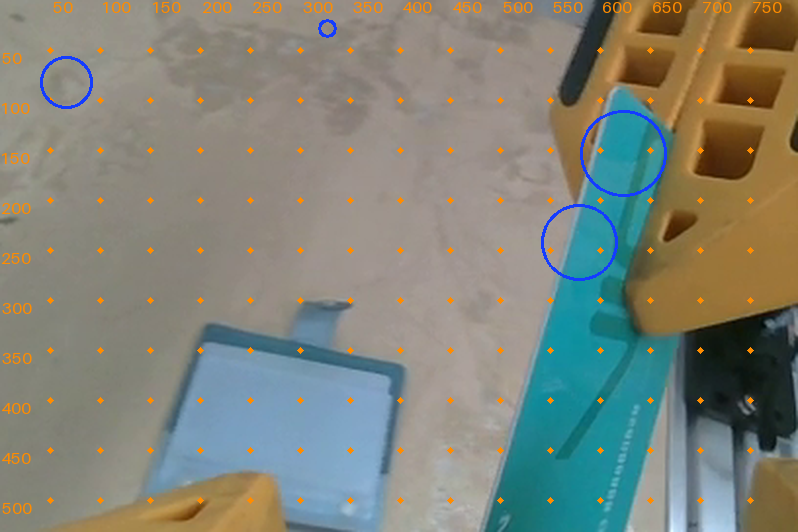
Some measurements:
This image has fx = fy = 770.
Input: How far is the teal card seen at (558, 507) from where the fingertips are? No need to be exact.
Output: 32 millimeters
